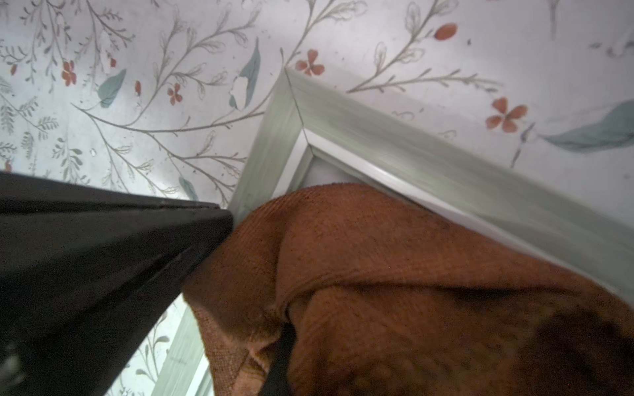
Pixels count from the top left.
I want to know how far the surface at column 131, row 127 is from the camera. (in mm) 150 mm.
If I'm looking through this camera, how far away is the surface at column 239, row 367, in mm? 92 mm.
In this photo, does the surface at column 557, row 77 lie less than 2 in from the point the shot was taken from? No.
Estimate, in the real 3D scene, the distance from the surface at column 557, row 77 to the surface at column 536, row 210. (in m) 0.045 m.
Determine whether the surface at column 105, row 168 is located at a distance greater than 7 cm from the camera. Yes.
